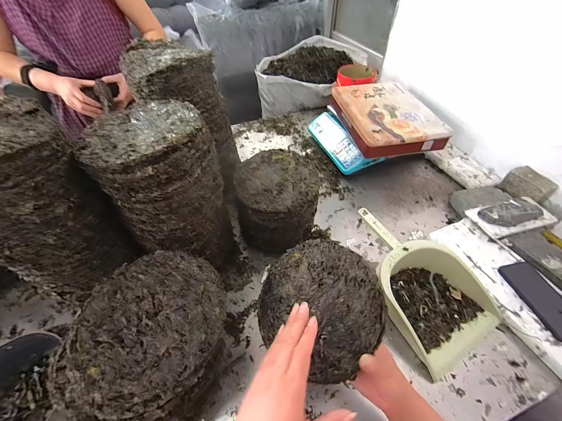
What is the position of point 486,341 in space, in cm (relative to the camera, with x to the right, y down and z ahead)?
(43.3, 27.7, 52.1)

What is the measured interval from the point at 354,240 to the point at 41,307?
78.5cm

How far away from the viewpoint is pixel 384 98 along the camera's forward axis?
3.064 ft

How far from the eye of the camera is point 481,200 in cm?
74.9

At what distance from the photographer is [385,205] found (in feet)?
2.599

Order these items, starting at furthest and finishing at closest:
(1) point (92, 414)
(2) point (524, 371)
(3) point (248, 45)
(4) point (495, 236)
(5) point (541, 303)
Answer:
1. (3) point (248, 45)
2. (4) point (495, 236)
3. (5) point (541, 303)
4. (2) point (524, 371)
5. (1) point (92, 414)

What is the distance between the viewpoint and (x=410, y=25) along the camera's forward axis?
105.0cm

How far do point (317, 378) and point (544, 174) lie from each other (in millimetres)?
904

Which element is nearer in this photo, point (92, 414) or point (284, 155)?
point (92, 414)

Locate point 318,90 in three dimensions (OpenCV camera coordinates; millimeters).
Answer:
(179, -577, 1182)

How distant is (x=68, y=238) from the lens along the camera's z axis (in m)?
0.413

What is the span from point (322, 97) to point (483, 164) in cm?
74.3

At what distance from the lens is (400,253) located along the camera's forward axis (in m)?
0.561

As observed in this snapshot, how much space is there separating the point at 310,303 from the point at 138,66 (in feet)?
1.983

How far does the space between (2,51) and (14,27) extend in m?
0.098

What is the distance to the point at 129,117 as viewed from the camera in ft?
1.463

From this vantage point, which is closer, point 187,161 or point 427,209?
point 187,161

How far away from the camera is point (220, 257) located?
0.594m

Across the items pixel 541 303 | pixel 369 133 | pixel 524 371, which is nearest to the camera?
pixel 524 371

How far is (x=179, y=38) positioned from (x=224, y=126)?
1982mm

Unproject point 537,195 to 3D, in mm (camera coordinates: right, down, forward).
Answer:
(734, -43, 704)

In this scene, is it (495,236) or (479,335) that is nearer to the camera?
(479,335)

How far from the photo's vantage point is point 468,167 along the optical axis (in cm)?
87.4
